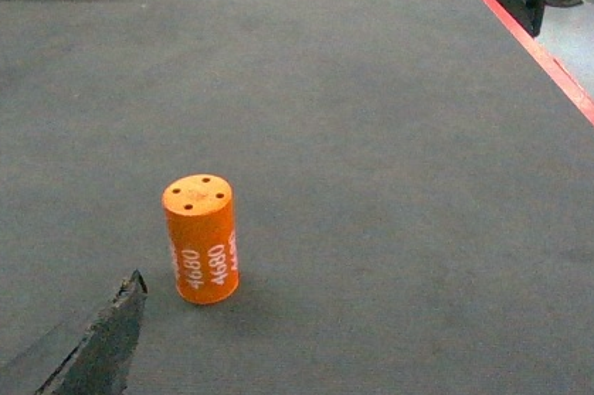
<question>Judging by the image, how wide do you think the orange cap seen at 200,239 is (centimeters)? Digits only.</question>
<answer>4.3</answer>
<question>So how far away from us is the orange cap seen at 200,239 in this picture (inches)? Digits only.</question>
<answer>14.4</answer>
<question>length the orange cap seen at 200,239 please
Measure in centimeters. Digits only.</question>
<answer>9.2</answer>
